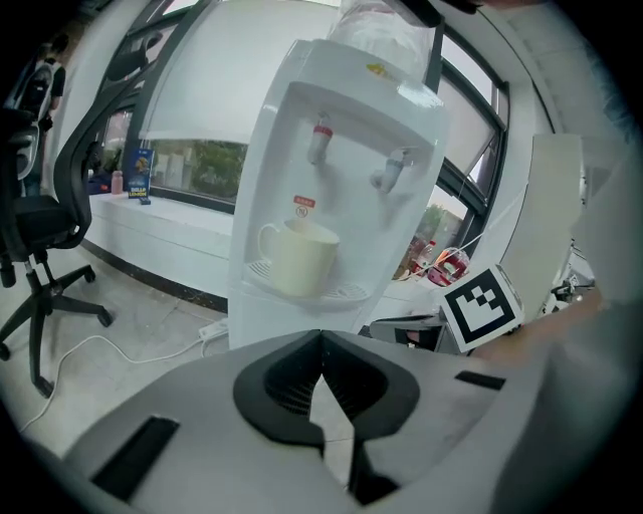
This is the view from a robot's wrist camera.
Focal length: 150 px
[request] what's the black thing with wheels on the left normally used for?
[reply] it's an office chair, so it's for sitting on, usually at a desk.
[request] For this image, determine the depth of the cream cup at column 297, row 260. Answer in meters. Number only.
[reply] 0.185
[request] How far away does the point at column 456, row 188 sit from the point where this was shot (meters)? Number only.
[reply] 0.774
[request] From the camera's point of view, is the point at column 443, row 225 more than 1.8m away? Write 1 for yes and 0 for no.
[reply] 0
[request] If you stretched a string from the cream cup at column 297, row 260 straight to the point at column 270, row 125, how long would it be (meters)? Number only.
[reply] 0.188
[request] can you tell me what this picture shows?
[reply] a gripper's wide-angle view of a white water dispenser with a cream mug on its tray, with windows behind it and a black office chair off to the left.
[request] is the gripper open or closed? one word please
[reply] open
